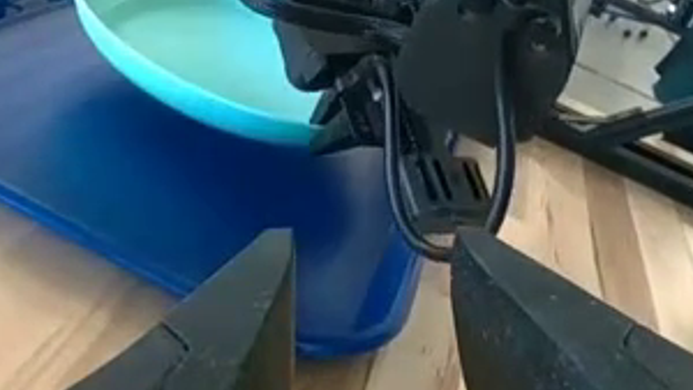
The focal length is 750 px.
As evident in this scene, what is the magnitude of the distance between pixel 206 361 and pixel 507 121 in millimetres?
217

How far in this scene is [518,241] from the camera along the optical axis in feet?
1.821

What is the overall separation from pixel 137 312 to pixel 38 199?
0.071 meters

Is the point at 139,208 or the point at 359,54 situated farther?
the point at 139,208

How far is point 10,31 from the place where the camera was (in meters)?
0.513

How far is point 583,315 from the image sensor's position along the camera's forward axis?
0.079 meters

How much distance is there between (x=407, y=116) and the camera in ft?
1.214

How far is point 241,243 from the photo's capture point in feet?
1.356

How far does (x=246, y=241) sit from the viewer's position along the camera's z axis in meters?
0.417

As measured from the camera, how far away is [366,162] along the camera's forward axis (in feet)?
1.829

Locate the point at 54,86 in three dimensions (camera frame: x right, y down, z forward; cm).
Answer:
(-19.0, -7.1, 47.4)

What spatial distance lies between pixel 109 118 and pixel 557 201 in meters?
0.377

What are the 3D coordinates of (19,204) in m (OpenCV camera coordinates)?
(-0.151, 0.004, 0.340)

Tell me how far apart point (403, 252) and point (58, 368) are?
209 mm

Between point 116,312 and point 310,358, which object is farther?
point 310,358

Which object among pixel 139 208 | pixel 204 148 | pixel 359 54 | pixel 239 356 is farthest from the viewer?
pixel 204 148

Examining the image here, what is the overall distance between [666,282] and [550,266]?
113 millimetres

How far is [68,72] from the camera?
1.628ft

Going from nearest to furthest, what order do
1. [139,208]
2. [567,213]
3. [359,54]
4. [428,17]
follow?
1. [428,17]
2. [359,54]
3. [139,208]
4. [567,213]

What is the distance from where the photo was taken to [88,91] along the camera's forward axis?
486mm

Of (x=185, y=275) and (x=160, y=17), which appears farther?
(x=160, y=17)

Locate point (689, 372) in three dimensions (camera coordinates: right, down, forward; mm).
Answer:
(30, 16, 68)

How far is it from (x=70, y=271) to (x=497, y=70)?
0.712 feet
